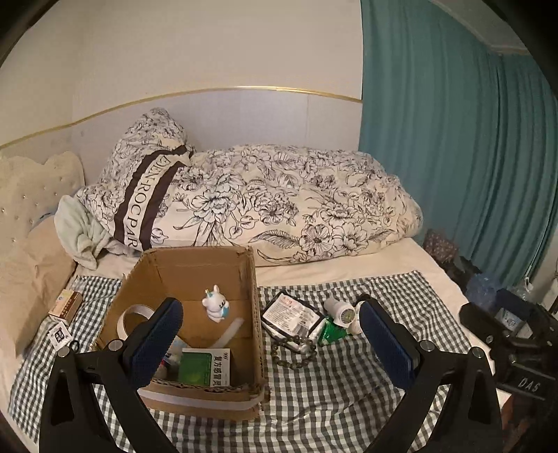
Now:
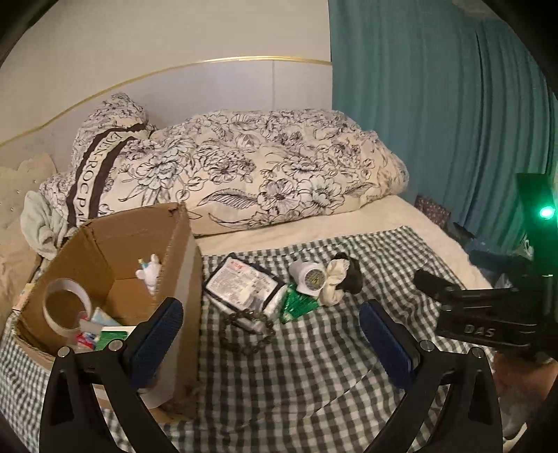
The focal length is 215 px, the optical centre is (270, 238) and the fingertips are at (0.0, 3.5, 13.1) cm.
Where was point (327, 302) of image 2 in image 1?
[354, 332]
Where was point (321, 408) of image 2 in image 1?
[347, 407]
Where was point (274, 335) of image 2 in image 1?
[315, 355]
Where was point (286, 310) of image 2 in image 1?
[324, 337]
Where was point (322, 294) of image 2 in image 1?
[351, 326]
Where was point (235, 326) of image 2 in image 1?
[284, 347]
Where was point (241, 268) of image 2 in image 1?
[291, 303]
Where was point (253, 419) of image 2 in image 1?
[300, 415]
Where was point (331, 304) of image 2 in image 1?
[355, 333]
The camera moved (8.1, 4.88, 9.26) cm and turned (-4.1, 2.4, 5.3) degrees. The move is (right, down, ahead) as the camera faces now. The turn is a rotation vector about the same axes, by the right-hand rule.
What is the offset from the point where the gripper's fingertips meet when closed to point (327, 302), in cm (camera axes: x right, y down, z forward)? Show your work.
Same point in image 1: (354, 332)
Lens distortion: too large to triangulate
Estimated depth ≈ 30.9 cm
Right of the camera ≈ 8.8 cm
Down from the camera ≈ 9.6 cm
Offset = (right, down, depth) − fingertips = (8.8, 9.6, 30.9) − (0.0, 3.5, 13.1) = (8.8, 6.1, 17.8) cm
If I closed now, would that point be between the fingertips? no
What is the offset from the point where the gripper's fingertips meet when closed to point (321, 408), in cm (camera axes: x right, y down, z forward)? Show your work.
Same point in image 1: (347, 407)
Lens distortion: too large to triangulate
Estimated depth ≈ 19.1 cm
Right of the camera ≈ 6.1 cm
Down from the camera ≈ 20.2 cm
Offset = (right, down, depth) − fingertips = (6.1, 20.2, 19.1) − (0.0, 3.5, 13.1) = (6.1, 16.7, 6.0) cm
If I closed now, would that point be between the fingertips? no
